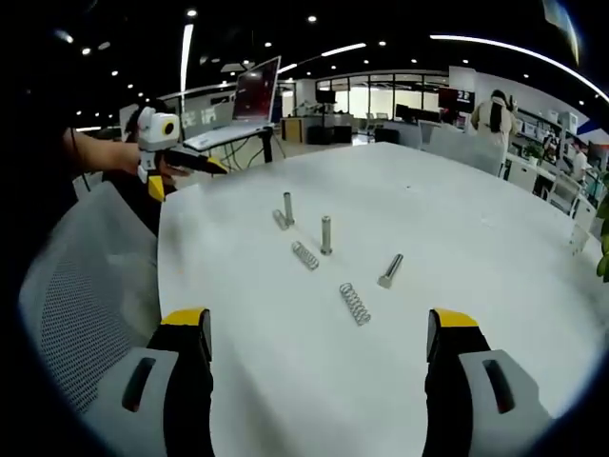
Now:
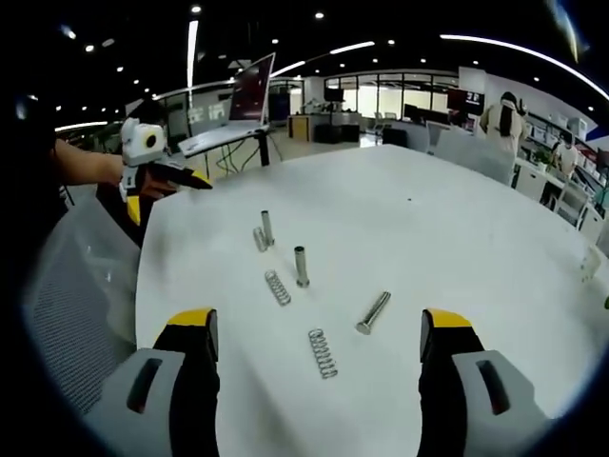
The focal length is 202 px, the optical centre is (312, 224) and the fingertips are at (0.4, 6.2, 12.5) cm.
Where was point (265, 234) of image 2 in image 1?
[286, 215]
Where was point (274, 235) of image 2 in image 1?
[293, 217]
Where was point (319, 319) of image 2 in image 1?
[345, 278]
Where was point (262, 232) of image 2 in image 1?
[282, 213]
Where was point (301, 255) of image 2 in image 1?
[327, 225]
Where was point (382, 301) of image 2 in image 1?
[397, 260]
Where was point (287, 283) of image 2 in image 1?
[313, 251]
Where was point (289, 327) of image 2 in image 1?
[320, 287]
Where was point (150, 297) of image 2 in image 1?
[171, 280]
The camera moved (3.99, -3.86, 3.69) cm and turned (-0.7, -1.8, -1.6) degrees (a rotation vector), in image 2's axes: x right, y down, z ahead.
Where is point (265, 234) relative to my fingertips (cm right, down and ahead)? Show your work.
Match in image 1: (286, 215)
Lens distortion: small
With the camera's turn undone = (286, 215) rotated by (0.7, 1.8, 1.6) degrees = (293, 212)
Shift in x = 293 − 265 = 28 px
Pixels from centre = 293 − 312 = -19 px
Depth = (focal length × move right − pixels from centre × move ahead) / shift = (202 × 3.99 − (-19) × 3.69) / 28 = (805.98 − (-70.11)) / 28 = 876.09 / 28 = 31.3 cm
Right of the camera = (x − centre x) × depth / focal length = (265 − 312) × 31.3 / 202 = -7.3 cm
Down from the camera = (y − centre y) × depth / focal length = (234 − 224) × 31.3 / 202 = 1.5 cm
Offset = (right, down, depth) − fingertips = (-7.3, 1.5, 31.3) − (0.4, 6.2, 12.5) = (-7.7, -4.7, 18.8) cm
Between the fingers? no
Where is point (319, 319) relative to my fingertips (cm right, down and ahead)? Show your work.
Match in image 1: (345, 278)
Lens distortion: too large to triangulate
Estimated depth ≈ 20.4 cm
Right of the camera ≈ 0.7 cm
Down from the camera ≈ 10.3 cm
Offset = (right, down, depth) − fingertips = (0.7, 10.3, 20.4) − (0.4, 6.2, 12.5) = (0.3, 4.1, 7.9) cm
Between the fingers? no
